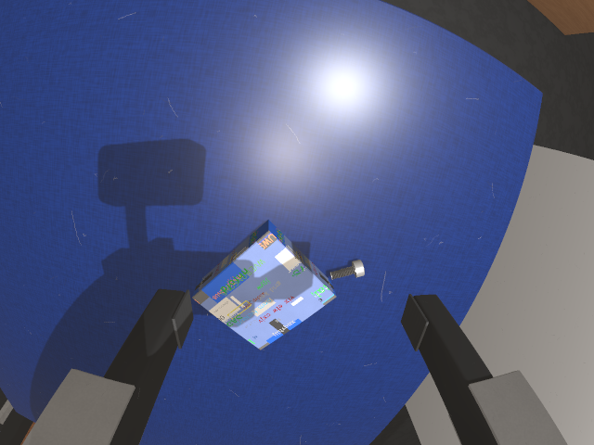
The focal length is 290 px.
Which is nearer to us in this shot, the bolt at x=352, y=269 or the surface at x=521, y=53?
The bolt at x=352, y=269.
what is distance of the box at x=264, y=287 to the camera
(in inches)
9.2 inches.
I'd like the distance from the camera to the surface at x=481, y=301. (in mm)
625 millimetres.
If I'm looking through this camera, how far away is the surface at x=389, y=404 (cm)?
35.9 centimetres.
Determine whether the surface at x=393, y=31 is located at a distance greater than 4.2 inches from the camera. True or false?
True.
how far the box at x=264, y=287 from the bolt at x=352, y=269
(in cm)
8.0 centimetres.
